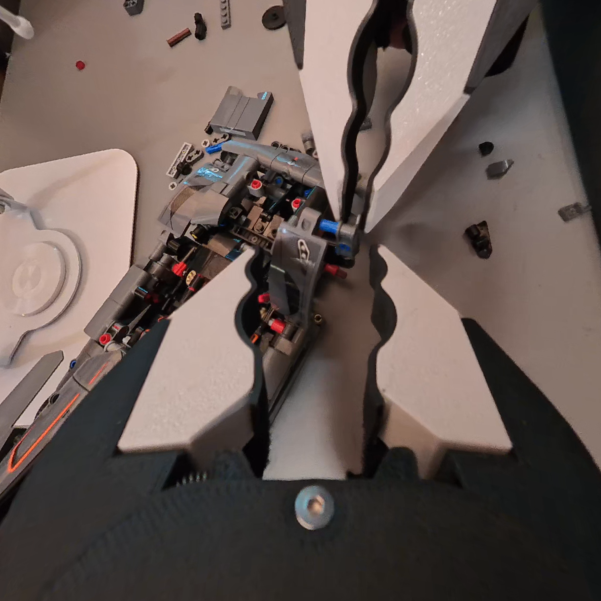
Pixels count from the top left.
Estimate the real-world distance between the spot at <75, 338> and the spot at <348, 231>. Measure in cm. A rough figure will do.

24

what is distance of the spot at <348, 231> to the camera
Measure in cm. A rough figure will do.

14

How far do you reckon the spot at <54, 399> is from the spot at <258, 366> in cm? A rough figure will do.

15

